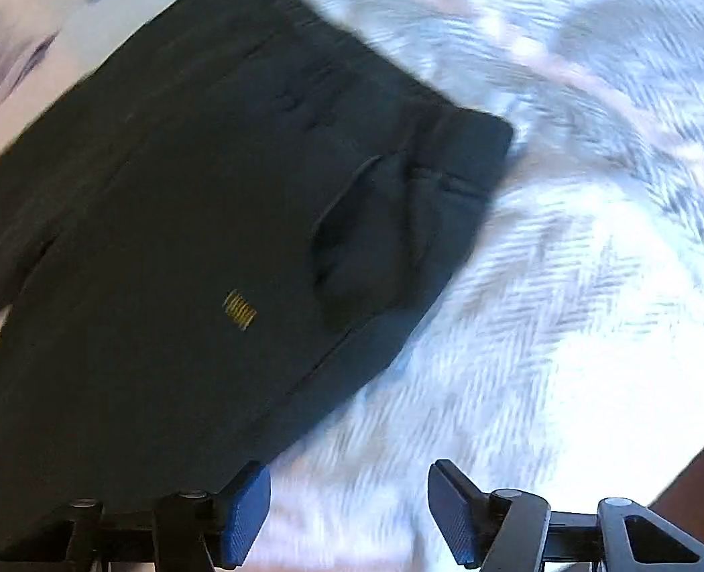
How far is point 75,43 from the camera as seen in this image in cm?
47.1

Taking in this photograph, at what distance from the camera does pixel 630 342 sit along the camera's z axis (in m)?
0.19

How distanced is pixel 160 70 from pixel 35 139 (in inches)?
6.73

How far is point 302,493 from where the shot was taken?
0.23 m

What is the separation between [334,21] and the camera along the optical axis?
12.61 inches

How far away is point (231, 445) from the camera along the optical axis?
0.739 ft

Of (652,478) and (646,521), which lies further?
(652,478)

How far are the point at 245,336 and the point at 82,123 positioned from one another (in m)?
0.30

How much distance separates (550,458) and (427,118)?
17.8 cm

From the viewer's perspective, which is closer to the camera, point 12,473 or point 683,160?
point 683,160

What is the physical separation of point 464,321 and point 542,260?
0.04 metres

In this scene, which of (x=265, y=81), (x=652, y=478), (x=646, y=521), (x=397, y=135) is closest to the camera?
(x=646, y=521)

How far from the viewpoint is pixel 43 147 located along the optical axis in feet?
1.33

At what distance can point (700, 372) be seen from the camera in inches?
7.24

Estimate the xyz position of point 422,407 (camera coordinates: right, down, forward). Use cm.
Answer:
(3.2, 5.4, 21.8)

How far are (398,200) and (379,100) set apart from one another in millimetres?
73

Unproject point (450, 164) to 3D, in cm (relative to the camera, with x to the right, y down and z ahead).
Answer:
(4.8, -6.0, 23.7)

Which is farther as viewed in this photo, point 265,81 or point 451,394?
point 265,81

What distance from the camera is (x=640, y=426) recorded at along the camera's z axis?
7.38 inches

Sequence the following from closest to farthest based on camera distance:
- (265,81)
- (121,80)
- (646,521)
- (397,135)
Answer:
(646,521), (397,135), (265,81), (121,80)

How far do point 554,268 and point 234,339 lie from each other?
0.504 feet

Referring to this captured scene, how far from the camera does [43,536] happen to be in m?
0.07

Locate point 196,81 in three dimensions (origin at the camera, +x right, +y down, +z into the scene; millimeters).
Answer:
(-111, -153, 334)
